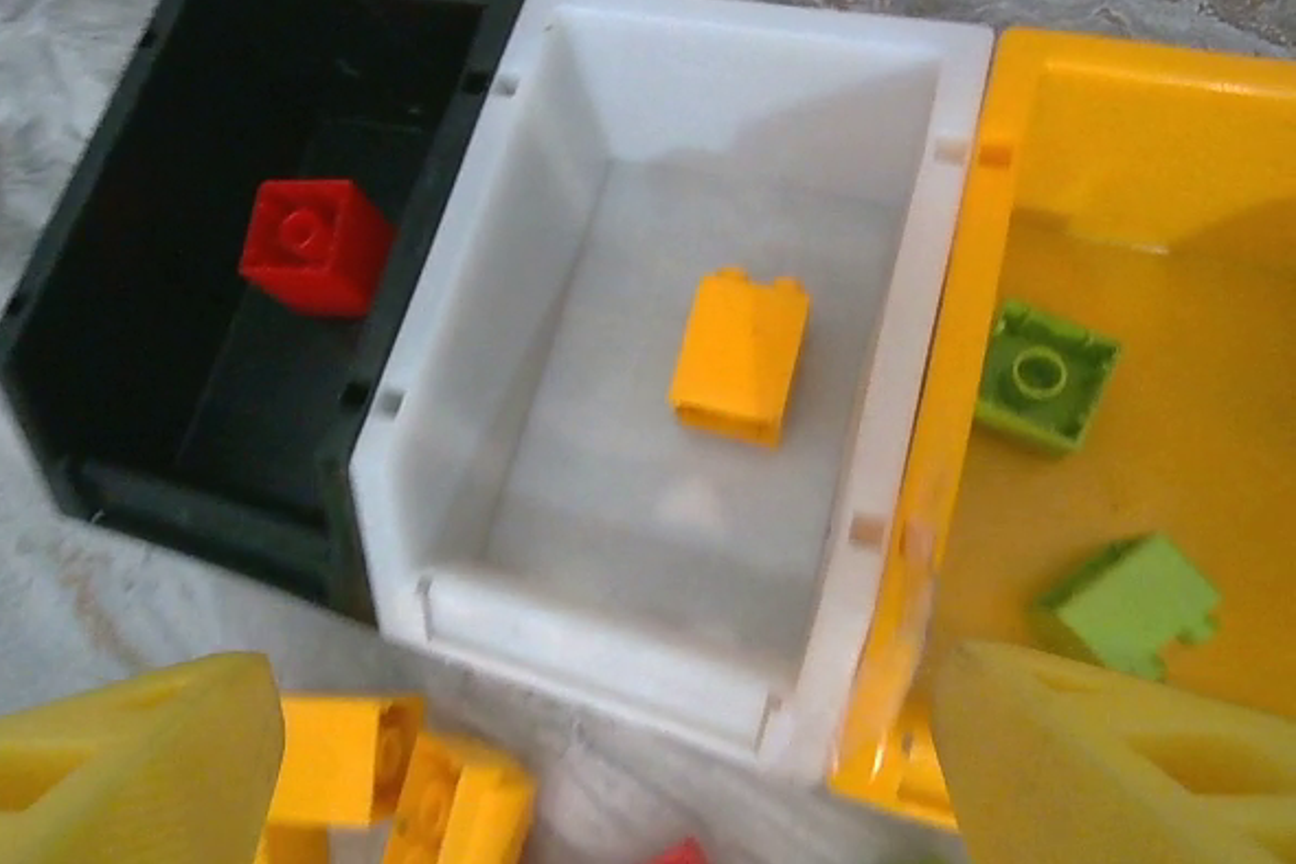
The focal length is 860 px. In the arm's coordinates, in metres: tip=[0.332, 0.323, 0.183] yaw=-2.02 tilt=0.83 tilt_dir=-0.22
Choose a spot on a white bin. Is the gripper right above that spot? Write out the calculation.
White bin: at (617, 496)
Going straight down, the gripper lands at: (724, 688)
Gap right in the picture ≈ -0.034 m
Gap up in the picture ≈ 0.056 m
Picture right, in the arm's axes = (cos(yaw), sin(yaw)) = (cos(-2.02), sin(-2.02)) = (-0.434, -0.901)
Picture up, in the arm's axes = (-sin(yaw), cos(yaw)) = (0.901, -0.434)
Move = gap right × picture right + gap up × picture up = -0.034 × (-0.434, -0.901) + 0.056 × (0.901, -0.434) = (0.065, 0.006) m
New position = tip + move = (0.332, 0.323) + (0.065, 0.006) = (0.397, 0.329) m
Length of the move = √(0.065² + 0.006²) = 0.065 m
Lined up (within 0.02 m)? 0.065 ≥ 0.02, so no
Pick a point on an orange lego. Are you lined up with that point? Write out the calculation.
Orange lego: at (740, 356)
Going straight down, the gripper lands at: (724, 688)
Gap right in the picture ≈ 0.009 m
Gap up in the picture ≈ 0.085 m
Picture right, in the arm's axes = (cos(yaw), sin(yaw)) = (cos(-2.02), sin(-2.02)) = (-0.434, -0.901)
Picture up, in the arm's axes = (-sin(yaw), cos(yaw)) = (0.901, -0.434)
Move = gap right × picture right + gap up × picture up = 0.009 × (-0.434, -0.901) + 0.085 × (0.901, -0.434) = (0.073, -0.045) m
New position = tip + move = (0.332, 0.323) + (0.073, -0.045) = (0.405, 0.278) m
Length of the move = √(0.073² + (-0.045)²) = 0.086 m
Lined up (within 0.02 m)? 0.086 ≥ 0.02, so no
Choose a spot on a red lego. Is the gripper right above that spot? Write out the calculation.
Red lego: at (316, 246)
Going straight down, the gripper lands at: (724, 688)
Gap right in the picture ≈ -0.119 m
Gap up in the picture ≈ 0.132 m
Picture right, in the arm's axes = (cos(yaw), sin(yaw)) = (cos(-2.02), sin(-2.02)) = (-0.434, -0.901)
Picture up, in the arm's axes = (-sin(yaw), cos(yaw)) = (0.901, -0.434)
Move = gap right × picture right + gap up × picture up = -0.119 × (-0.434, -0.901) + 0.132 × (0.901, -0.434) = (0.171, 0.050) m
New position = tip + move = (0.332, 0.323) + (0.171, 0.050) = (0.503, 0.373) m
Length of the move = √(0.171² + 0.050²) = 0.178 m
Lined up (within 0.02 m)? 0.178 ≥ 0.02, so no
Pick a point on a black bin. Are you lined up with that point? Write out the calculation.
Black bin: at (156, 277)
Going straight down, the gripper lands at: (724, 688)
Gap right in the picture ≈ -0.174 m
Gap up in the picture ≈ 0.126 m
Picture right, in the arm's axes = (cos(yaw), sin(yaw)) = (cos(-2.02), sin(-2.02)) = (-0.434, -0.901)
Picture up, in the arm's axes = (-sin(yaw), cos(yaw)) = (0.901, -0.434)
Move = gap right × picture right + gap up × picture up = -0.174 × (-0.434, -0.901) + 0.126 × (0.901, -0.434) = (0.189, 0.102) m
New position = tip + move = (0.332, 0.323) + (0.189, 0.102) = (0.521, 0.425) m
Length of the move = √(0.189² + 0.102²) = 0.215 m
Lined up (within 0.02 m)? 0.215 ≥ 0.02, so no
